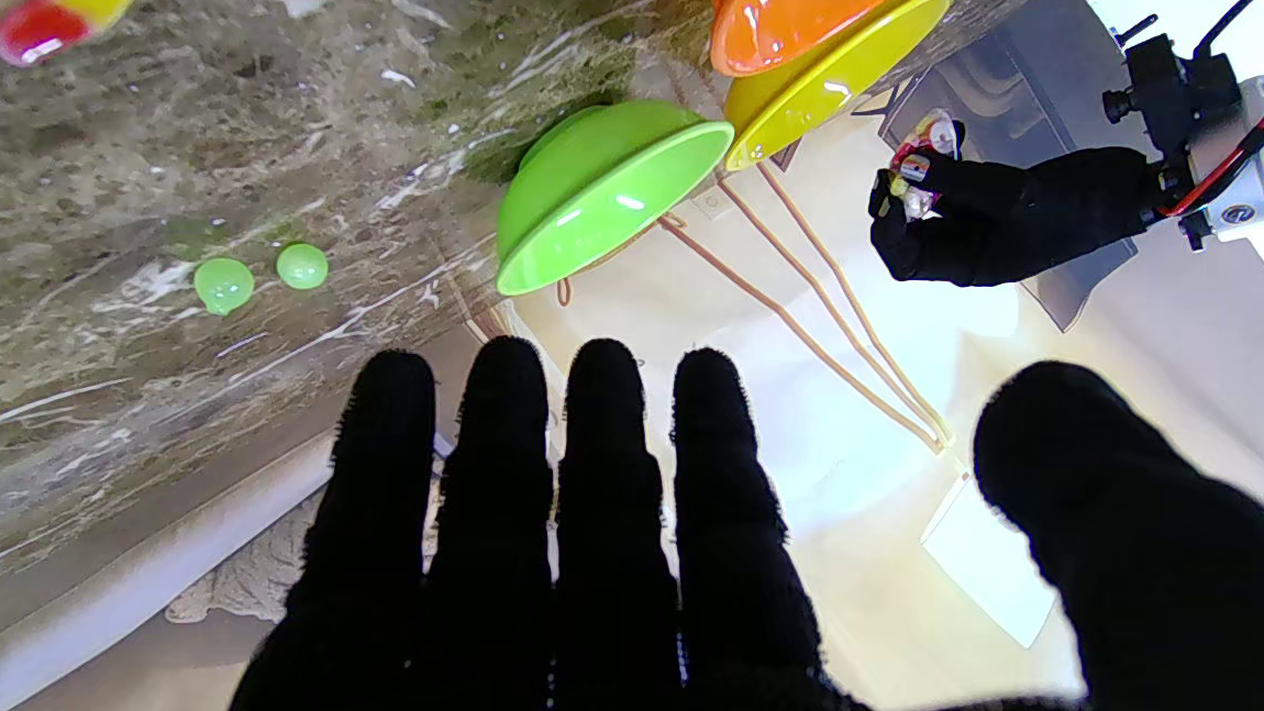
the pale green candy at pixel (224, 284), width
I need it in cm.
approximately 2.0 cm
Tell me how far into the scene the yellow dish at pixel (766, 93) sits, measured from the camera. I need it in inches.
approximately 12.5 in
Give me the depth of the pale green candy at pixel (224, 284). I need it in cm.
approximately 22.5 cm
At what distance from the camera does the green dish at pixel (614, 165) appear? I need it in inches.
approximately 10.1 in
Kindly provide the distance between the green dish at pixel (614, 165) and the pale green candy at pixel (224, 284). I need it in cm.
approximately 16.2 cm
